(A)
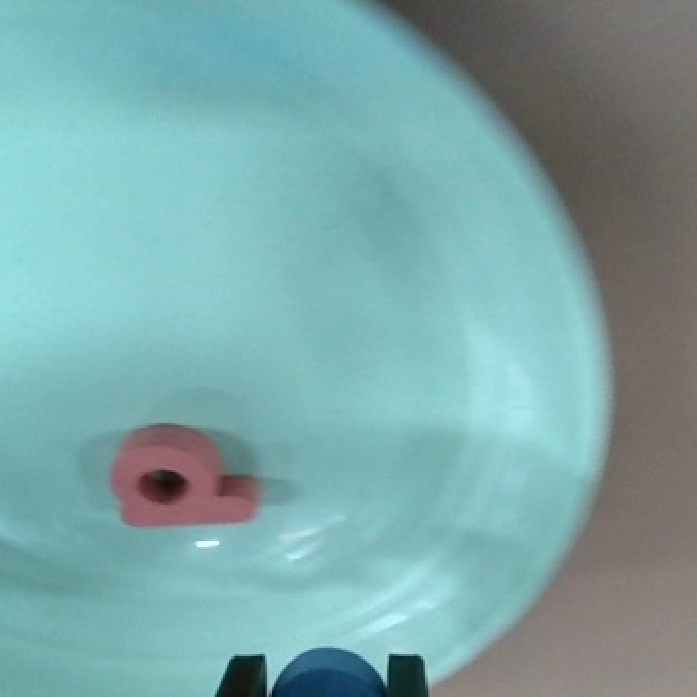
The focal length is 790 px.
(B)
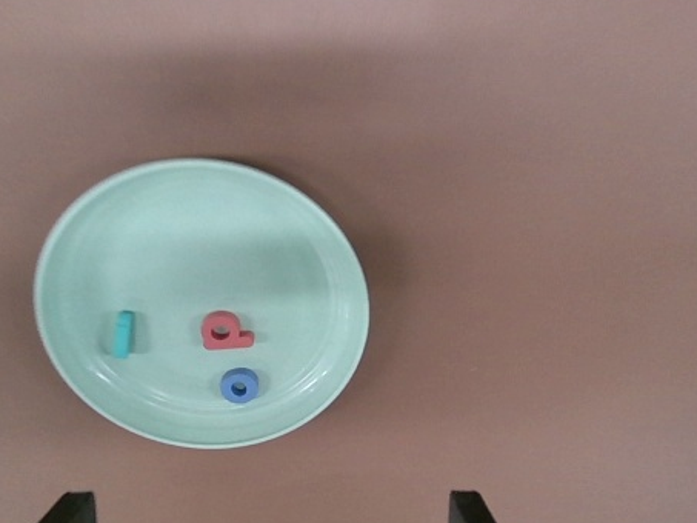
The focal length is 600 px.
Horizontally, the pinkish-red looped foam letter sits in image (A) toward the left.
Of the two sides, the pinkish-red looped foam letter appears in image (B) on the left.
